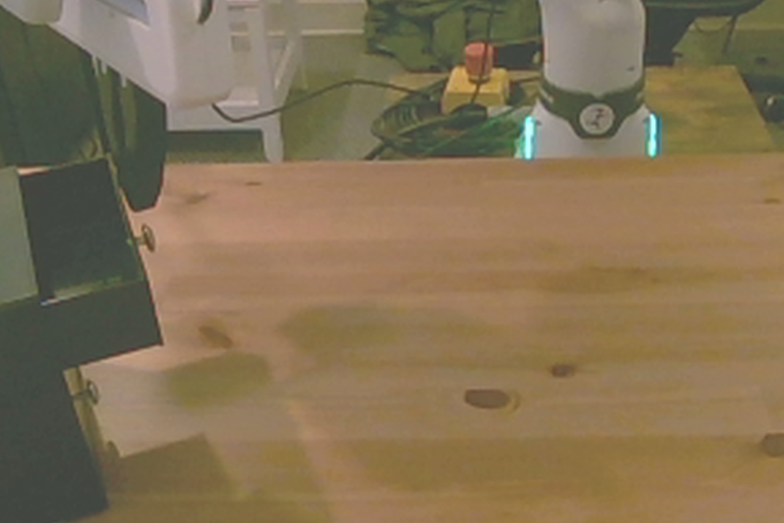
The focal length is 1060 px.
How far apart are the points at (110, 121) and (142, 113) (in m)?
0.034
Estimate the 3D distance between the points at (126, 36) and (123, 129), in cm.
7.6
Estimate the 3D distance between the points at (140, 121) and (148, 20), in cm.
9.6
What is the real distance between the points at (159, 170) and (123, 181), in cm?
2.3
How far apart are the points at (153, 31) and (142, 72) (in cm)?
3.3
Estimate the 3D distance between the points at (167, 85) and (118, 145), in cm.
11.6
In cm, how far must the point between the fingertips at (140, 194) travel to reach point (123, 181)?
1.7
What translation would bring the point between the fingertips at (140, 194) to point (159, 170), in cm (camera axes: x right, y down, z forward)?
1.6, -1.5, -1.3
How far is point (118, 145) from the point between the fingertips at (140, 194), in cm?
3.8
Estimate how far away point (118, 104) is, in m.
0.633
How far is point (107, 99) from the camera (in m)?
0.644
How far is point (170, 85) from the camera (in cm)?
55.0
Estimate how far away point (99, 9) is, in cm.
59.7
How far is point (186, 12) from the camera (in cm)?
53.6
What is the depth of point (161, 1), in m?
0.532
